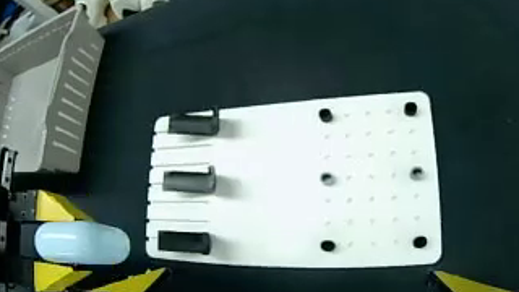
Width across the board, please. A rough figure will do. 16cm, roughly.
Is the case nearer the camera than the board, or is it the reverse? It looks like the case is nearer.
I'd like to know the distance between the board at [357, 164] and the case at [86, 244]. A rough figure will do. Around 23cm, point to point.
